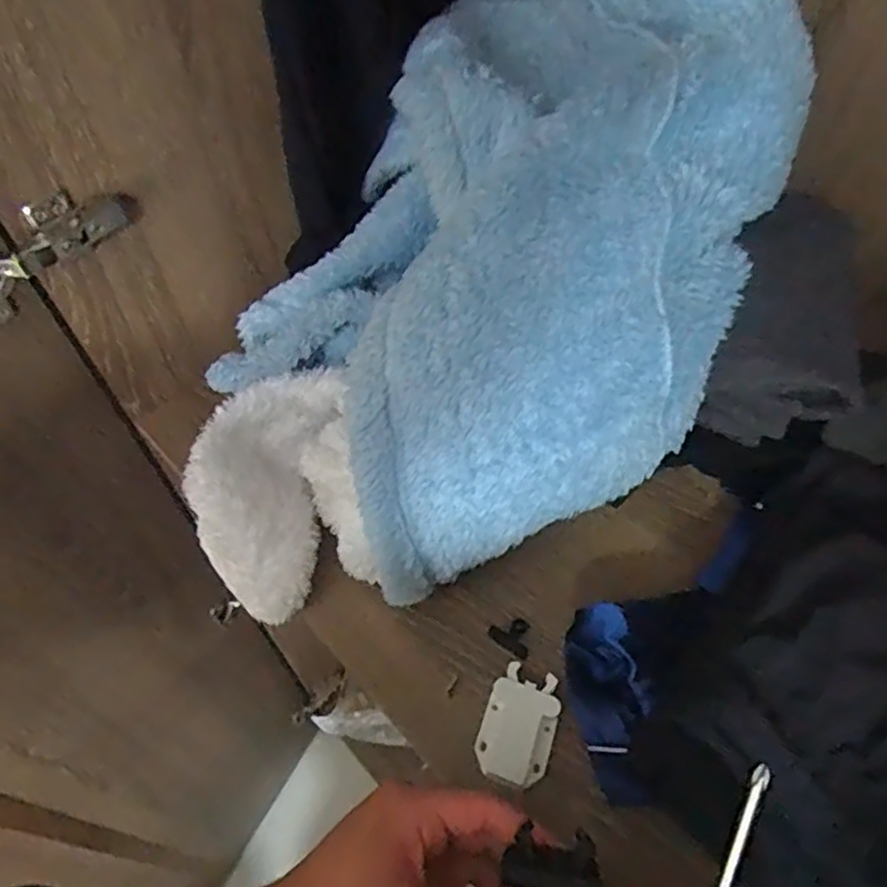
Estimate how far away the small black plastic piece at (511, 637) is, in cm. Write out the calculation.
Endpoints: (519, 617), (519, 660)
Physical span ≈ 2.9 cm
Span in pixels = 660 - 617 = 43 px
Focal length ≈ 670 px
Depth = focal length · physical span / span in pixels = 670 · 2.9 / 43 = 45.2 cm
